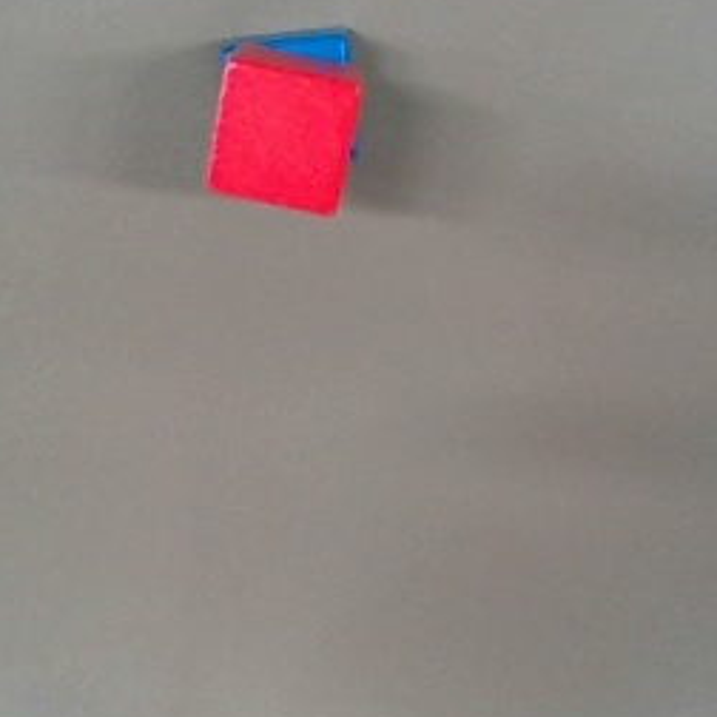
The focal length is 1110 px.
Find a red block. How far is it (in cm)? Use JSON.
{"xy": [283, 129], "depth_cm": 39.4}
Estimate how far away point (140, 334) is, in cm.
52.7
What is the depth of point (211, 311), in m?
0.522
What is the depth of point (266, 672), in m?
0.606
